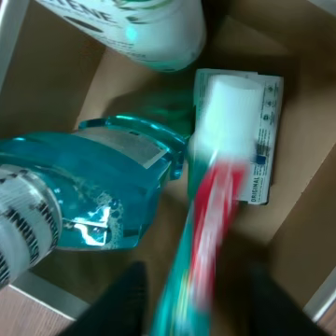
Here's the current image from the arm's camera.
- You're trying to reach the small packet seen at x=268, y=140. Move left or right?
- Hmm, right.
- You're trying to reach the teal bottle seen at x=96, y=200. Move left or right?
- Hmm, left.
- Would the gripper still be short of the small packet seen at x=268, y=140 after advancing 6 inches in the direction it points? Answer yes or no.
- no
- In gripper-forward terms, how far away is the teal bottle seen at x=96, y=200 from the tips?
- 0.7 inches ahead.
